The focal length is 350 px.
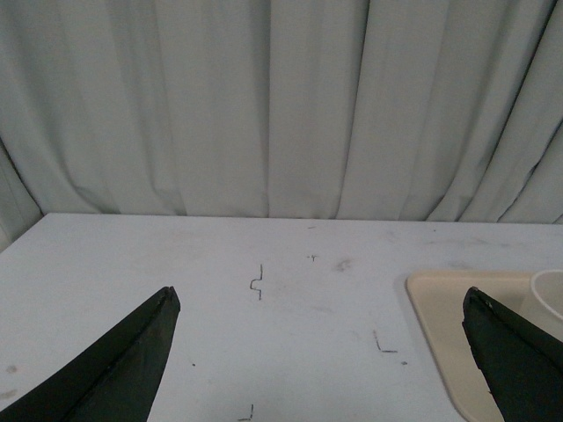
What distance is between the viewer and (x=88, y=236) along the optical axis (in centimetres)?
57.4

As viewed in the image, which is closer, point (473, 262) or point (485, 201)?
point (473, 262)

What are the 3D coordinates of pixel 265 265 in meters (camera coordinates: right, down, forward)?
(-0.023, 0.072, 0.514)

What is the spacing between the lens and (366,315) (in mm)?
434

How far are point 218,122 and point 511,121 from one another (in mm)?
419

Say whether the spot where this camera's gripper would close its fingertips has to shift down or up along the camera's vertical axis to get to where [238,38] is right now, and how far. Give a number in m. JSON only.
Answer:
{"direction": "up", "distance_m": 0.246}

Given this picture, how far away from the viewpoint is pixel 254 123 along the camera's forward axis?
0.505 meters

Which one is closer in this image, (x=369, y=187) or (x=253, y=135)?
(x=253, y=135)

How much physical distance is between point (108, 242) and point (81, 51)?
27.8 cm

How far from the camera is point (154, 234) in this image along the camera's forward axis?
1.906 feet

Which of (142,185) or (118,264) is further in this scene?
(142,185)

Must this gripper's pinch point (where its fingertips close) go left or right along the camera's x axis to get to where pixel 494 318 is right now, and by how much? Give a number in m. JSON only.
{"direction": "right", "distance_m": 0.044}

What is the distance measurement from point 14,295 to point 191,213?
0.274 metres

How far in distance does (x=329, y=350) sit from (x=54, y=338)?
31.3 centimetres

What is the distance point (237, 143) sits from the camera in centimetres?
52.4

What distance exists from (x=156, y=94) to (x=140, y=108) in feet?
0.104

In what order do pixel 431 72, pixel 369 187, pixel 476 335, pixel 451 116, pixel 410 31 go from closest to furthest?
pixel 476 335
pixel 410 31
pixel 431 72
pixel 451 116
pixel 369 187

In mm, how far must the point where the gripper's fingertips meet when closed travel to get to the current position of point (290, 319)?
342

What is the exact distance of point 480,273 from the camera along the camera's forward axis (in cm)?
49.1

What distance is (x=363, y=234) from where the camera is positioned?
1.931 ft

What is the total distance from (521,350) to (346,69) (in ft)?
1.443

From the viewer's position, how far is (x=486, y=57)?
457mm

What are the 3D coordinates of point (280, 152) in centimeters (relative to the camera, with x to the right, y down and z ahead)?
(-0.2, -9.6, 52.9)

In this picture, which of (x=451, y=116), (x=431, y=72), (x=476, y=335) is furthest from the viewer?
(x=451, y=116)

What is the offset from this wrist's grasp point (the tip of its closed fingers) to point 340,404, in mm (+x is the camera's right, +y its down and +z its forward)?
(48, 160, 233)

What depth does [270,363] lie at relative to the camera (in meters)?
0.373

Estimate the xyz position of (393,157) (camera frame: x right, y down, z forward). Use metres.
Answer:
(0.170, -0.088, 0.531)
